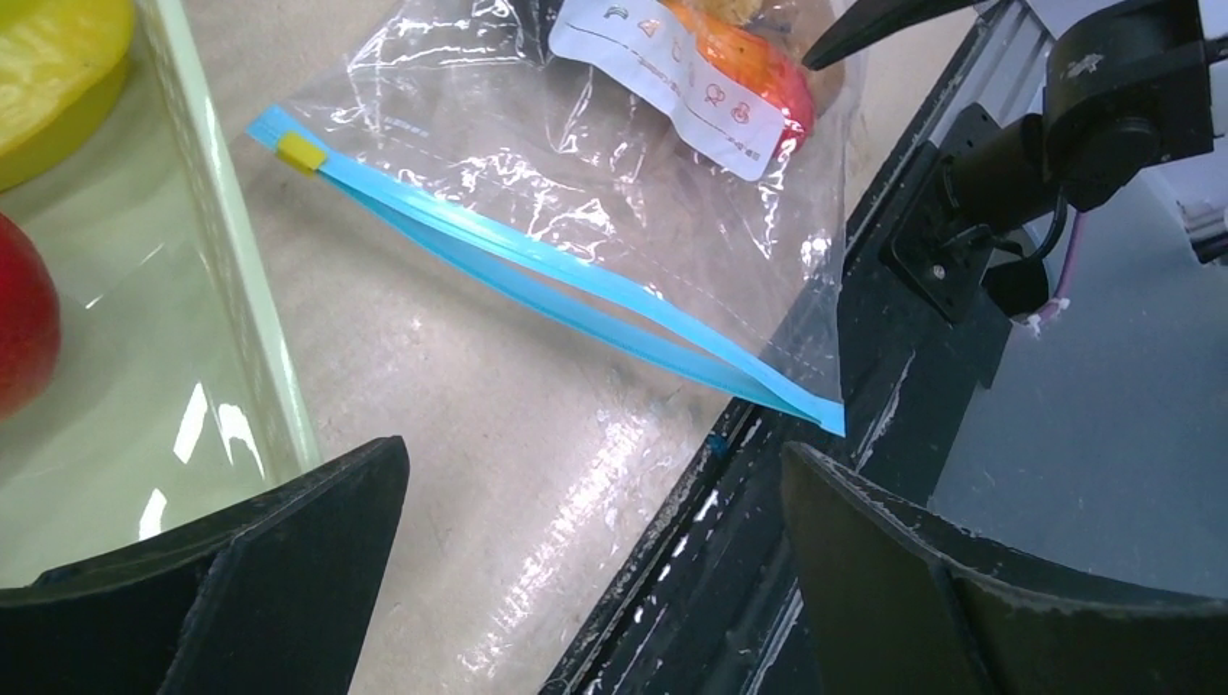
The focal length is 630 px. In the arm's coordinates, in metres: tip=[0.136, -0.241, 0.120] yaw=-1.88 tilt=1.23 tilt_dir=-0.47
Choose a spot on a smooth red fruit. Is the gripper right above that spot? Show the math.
Smooth red fruit: pixel (28, 290)
Spot straight below the gripper: (481, 502)
Error right in the picture ≈ -0.132 m
Error up in the picture ≈ 0.039 m
Picture right, in the arm's axes = (cos(yaw), sin(yaw)) = (cos(-1.88), sin(-1.88)) = (-0.304, -0.953)
Picture up, in the arm's axes = (-sin(yaw), cos(yaw)) = (0.953, -0.304)
Move = error right * picture right + error up * picture up = -0.132 * (-0.304, -0.953) + 0.039 * (0.953, -0.304) = (0.077, 0.114) m
Goal = tip + move = (0.136, -0.241) + (0.077, 0.114) = (0.213, -0.127) m
Distance to move = sqrt(0.077^2 + 0.114^2) = 0.138 m
Lined up (within 0.02 m)? 0.138 >= 0.02, so no
